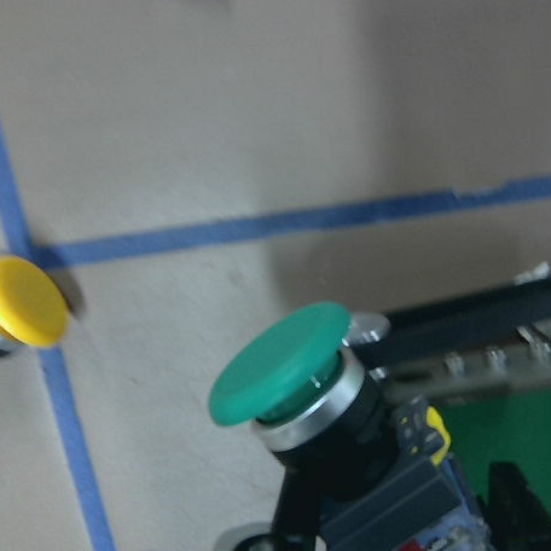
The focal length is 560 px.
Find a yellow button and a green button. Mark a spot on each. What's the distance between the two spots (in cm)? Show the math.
Yellow button: at (22, 302), depth ≈ 20.4 cm
Green button: at (283, 371), depth ≈ 12.7 cm
Gap in the image plane ≈ 10.6 cm
Depth gap = 20.4 - 12.7 = 7.7 cm
Total distance = √(gap in the image plane² + depth gap²) = √(10.6² + 7.7²) = 13.1 cm
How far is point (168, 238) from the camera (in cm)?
22.7
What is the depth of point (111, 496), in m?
0.252
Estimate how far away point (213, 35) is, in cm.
21.1
